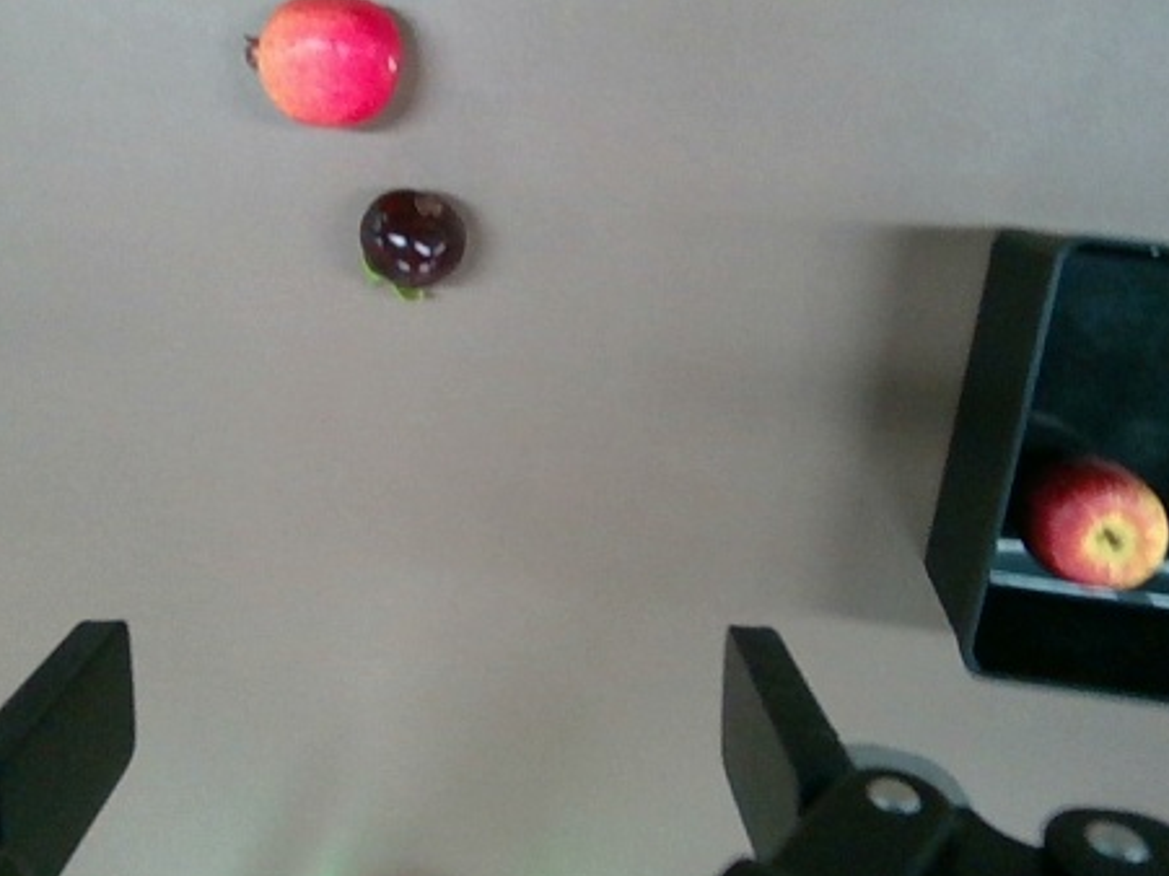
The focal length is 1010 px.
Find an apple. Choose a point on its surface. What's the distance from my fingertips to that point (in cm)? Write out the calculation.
Where the fingertips would meet: pixel (427, 678), depth ≈ 16.4 cm
Apple: pixel (1100, 527), depth ≈ 54.3 cm
Forward = object depth - fingertip depth = 54.3 - 16.4 = 37.9 cm
Right of the fingertips ≈ 34.2 cm
Down from the fingertips ≈ 6.2 cm
Straight-line distance = √(forward² + right² + down²) = √(37.9² + 34.2² + 6.2²) = 51.4 cm
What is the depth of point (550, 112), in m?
0.596
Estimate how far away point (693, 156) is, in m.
0.592
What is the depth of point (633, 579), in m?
0.649
